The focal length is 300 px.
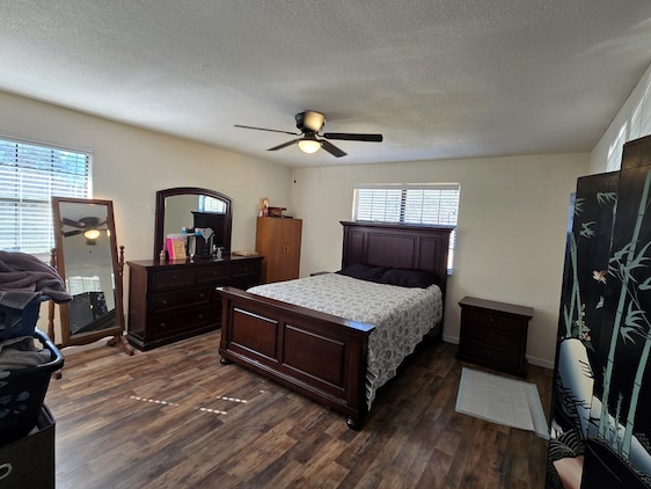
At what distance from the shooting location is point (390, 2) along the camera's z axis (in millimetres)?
1216

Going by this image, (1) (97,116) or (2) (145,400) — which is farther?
(1) (97,116)

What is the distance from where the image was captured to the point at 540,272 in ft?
11.4

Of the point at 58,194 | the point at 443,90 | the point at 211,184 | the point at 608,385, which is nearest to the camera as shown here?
the point at 608,385

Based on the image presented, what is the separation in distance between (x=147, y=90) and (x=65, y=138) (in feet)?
4.34

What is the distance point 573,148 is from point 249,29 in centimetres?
350

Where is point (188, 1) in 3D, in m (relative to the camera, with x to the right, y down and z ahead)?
(-0.59, -1.05, 1.32)

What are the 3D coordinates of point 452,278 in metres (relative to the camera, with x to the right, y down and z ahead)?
(1.74, 0.46, 4.06)

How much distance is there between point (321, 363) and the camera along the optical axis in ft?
8.32

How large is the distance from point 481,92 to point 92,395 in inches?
147

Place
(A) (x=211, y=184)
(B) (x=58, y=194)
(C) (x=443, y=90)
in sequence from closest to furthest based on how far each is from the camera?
(C) (x=443, y=90) < (B) (x=58, y=194) < (A) (x=211, y=184)

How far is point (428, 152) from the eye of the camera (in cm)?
372

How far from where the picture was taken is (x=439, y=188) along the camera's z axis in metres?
4.15

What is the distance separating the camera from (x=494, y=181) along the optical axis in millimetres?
3742

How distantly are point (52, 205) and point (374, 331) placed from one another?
3201 mm

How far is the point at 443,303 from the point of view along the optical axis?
13.3ft

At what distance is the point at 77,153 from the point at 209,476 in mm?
3189

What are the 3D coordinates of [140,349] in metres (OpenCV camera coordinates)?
(-1.99, 1.13, 3.44)

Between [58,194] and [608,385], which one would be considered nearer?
[608,385]

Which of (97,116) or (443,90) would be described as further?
(97,116)

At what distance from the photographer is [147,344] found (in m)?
3.44

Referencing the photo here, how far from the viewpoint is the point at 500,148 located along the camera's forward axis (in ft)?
10.9

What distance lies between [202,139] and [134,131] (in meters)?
0.70
